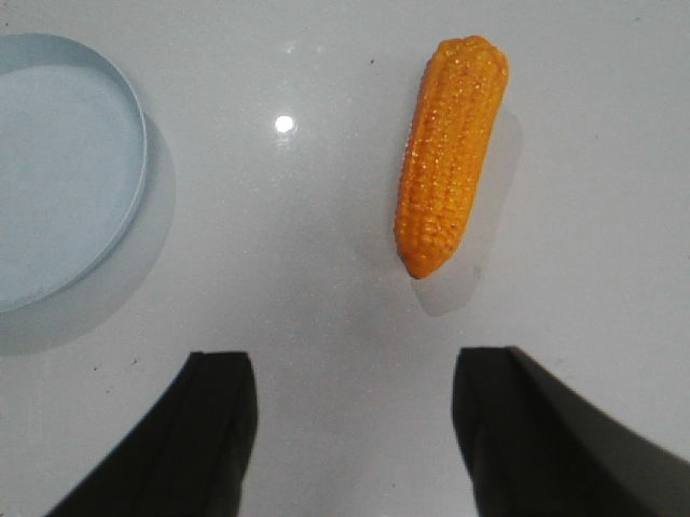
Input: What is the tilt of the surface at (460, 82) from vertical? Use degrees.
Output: 83 degrees
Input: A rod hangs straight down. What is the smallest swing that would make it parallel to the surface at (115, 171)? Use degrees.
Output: 90 degrees
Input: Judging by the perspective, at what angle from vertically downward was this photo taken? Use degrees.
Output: 17 degrees
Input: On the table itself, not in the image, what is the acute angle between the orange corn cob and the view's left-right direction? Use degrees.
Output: 72 degrees
